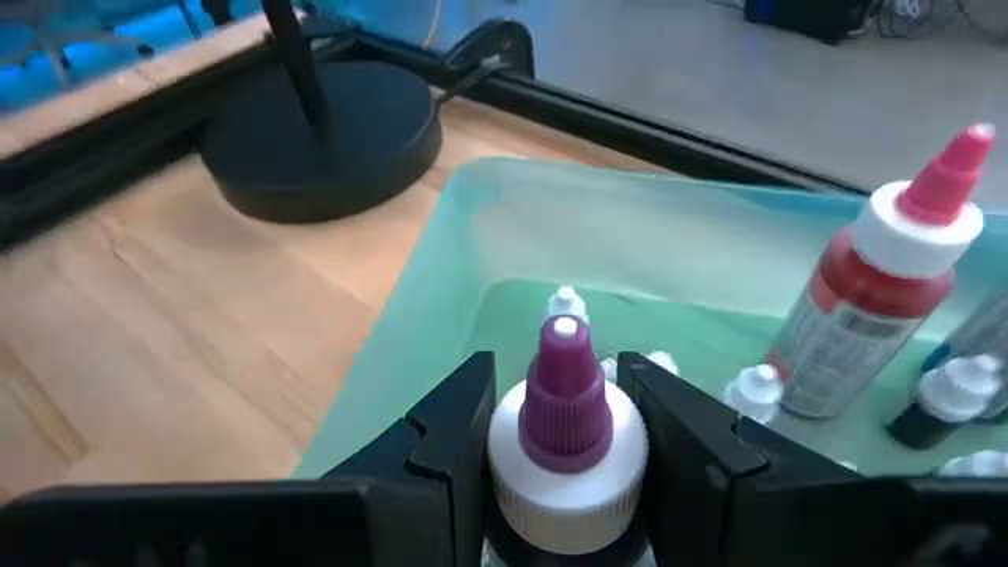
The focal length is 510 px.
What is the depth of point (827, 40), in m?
2.13
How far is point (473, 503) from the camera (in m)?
0.07
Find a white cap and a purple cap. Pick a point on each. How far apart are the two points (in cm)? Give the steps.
White cap: pixel (753, 392), depth: about 17.6 cm
Purple cap: pixel (564, 418), depth: about 7.5 cm
Offset across the image: about 7.8 cm
Depth offset = 17.6 - 7.5 = 10.1 cm
Straight-line distance = sqrt(offset across the image^2 + depth offset^2) = sqrt(7.8^2 + 10.1^2) = 12.8 cm
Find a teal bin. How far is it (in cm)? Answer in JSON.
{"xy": [684, 254], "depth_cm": 25.9}
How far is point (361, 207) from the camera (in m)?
0.31
